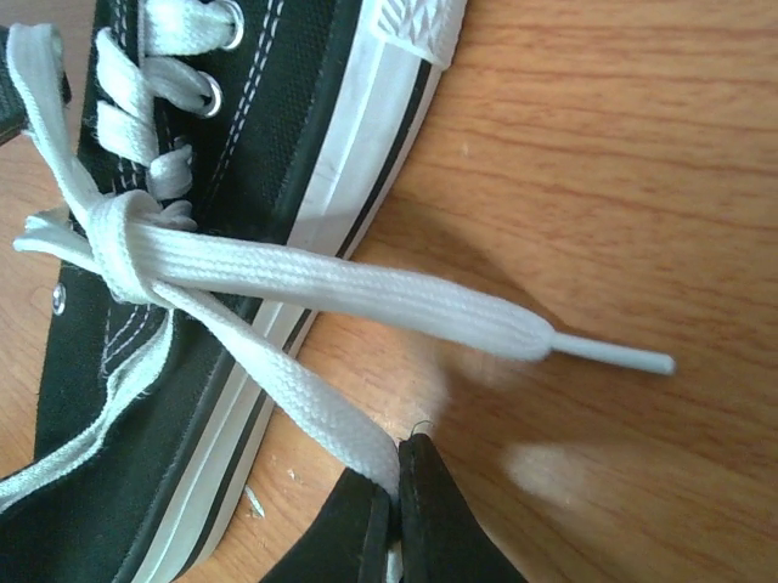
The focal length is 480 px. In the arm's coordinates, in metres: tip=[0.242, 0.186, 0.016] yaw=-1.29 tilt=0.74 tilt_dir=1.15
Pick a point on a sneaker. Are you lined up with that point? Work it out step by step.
Sneaker: pixel (236, 167)
Where the gripper would land if lowered straight down: (419, 447)
Offset right in the image: about -0.026 m
Offset up in the image: about 0.058 m
Image right, in the arm's axes = (cos(yaw), sin(yaw)) = (cos(-1.29), sin(-1.29)) = (0.277, -0.961)
Image up, in the arm's axes = (-sin(yaw), cos(yaw)) = (0.961, 0.277)
Move = offset right * image right + offset up * image up = -0.026 * (0.277, -0.961) + 0.058 * (0.961, 0.277) = (0.049, 0.041) m
Goal = tip + move = (0.242, 0.186) + (0.049, 0.041) = (0.291, 0.227) m
Distance to move = sqrt(0.049^2 + 0.041^2) = 0.064 m
Lined up (within 0.02 m)? 0.064 >= 0.02, so no
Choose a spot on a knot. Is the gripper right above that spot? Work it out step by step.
Knot: pixel (112, 215)
Where the gripper would land if lowered straight down: (419, 447)
Offset right in the image: about -0.030 m
Offset up in the image: about 0.046 m
Image right, in the arm's axes = (cos(yaw), sin(yaw)) = (cos(-1.29), sin(-1.29)) = (0.277, -0.961)
Image up, in the arm's axes = (-sin(yaw), cos(yaw)) = (0.961, 0.277)
Move = offset right * image right + offset up * image up = -0.030 * (0.277, -0.961) + 0.046 * (0.961, 0.277) = (0.036, 0.042) m
Goal = tip + move = (0.242, 0.186) + (0.036, 0.042) = (0.278, 0.228) m
Distance to move = sqrt(0.036^2 + 0.042^2) = 0.055 m
Lined up (within 0.02 m)? 0.055 >= 0.02, so no
